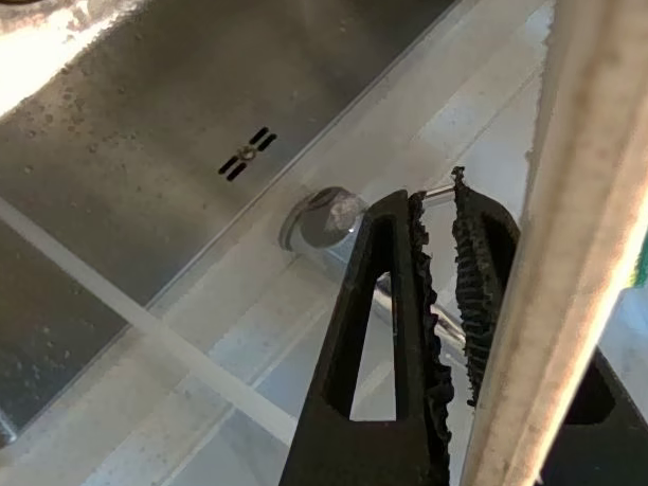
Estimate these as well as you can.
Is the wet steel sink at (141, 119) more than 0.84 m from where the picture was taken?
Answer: no
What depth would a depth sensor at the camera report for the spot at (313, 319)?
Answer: 0.540 m
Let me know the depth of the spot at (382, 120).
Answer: 0.532 m
